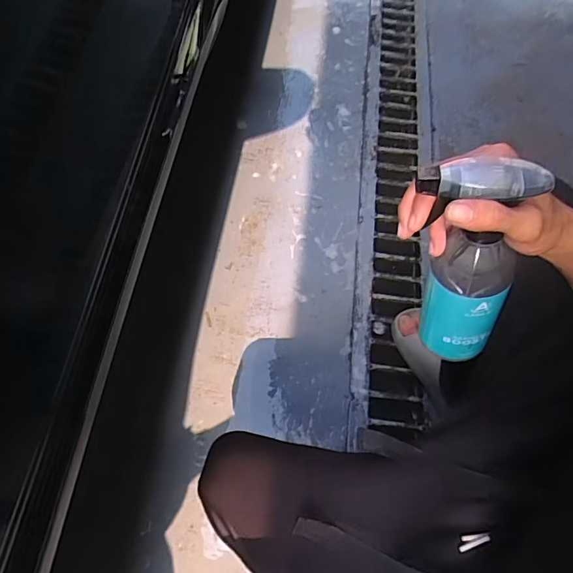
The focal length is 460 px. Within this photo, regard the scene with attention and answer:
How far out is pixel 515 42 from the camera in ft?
4.56

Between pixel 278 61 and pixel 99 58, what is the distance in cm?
52.2

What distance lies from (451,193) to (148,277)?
1021 millimetres

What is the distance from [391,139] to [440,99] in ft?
0.70

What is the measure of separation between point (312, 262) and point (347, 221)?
137 millimetres

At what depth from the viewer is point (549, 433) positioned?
470 millimetres

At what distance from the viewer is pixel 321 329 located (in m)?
0.94

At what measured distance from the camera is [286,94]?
1.25m

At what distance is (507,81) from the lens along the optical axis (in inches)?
51.41

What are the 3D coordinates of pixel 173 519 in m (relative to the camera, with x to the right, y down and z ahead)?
(-0.189, 0.389, 0.772)

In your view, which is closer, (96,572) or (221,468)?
(221,468)

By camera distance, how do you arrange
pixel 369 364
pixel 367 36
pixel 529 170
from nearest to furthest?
pixel 529 170 → pixel 369 364 → pixel 367 36

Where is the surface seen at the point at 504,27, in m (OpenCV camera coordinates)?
(0.680, -0.808, 1.437)

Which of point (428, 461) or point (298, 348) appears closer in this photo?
point (428, 461)

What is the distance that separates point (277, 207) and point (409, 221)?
0.73 m

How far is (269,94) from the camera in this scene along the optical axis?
1239mm

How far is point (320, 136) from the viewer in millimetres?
1182

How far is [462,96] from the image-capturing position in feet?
4.17

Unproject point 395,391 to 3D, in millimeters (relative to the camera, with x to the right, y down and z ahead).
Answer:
(209, 201, 883)

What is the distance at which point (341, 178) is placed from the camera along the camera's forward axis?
112.6 centimetres

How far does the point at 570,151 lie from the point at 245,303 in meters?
0.91

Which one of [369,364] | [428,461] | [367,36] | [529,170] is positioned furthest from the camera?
[367,36]

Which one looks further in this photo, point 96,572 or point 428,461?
point 96,572
